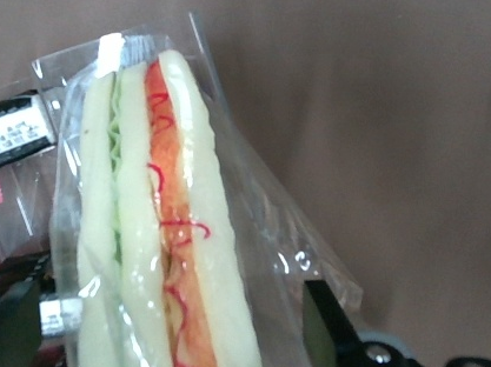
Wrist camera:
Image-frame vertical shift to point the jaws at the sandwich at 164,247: up
